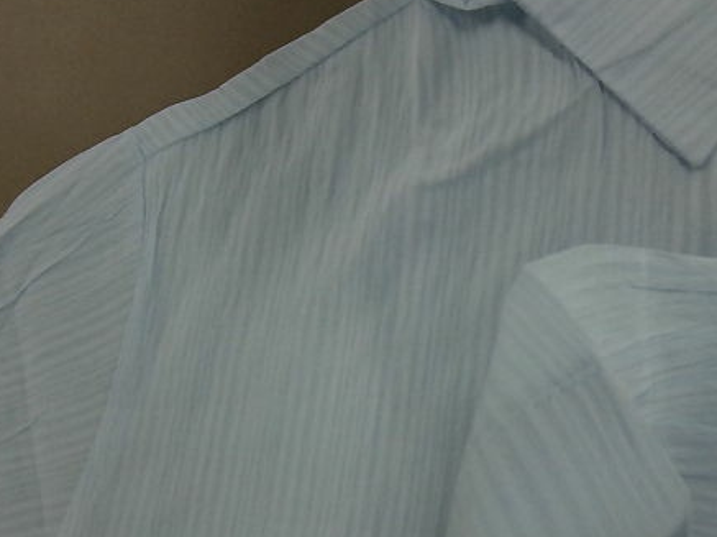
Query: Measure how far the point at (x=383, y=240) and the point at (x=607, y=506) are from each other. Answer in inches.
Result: About 4.5 inches
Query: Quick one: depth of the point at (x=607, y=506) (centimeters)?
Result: About 22.0 centimeters
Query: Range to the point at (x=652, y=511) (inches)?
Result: About 8.7 inches
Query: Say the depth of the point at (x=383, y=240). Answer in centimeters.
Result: About 27.1 centimeters
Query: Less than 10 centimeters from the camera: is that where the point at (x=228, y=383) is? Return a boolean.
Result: False
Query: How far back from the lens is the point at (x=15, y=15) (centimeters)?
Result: About 35.0 centimeters
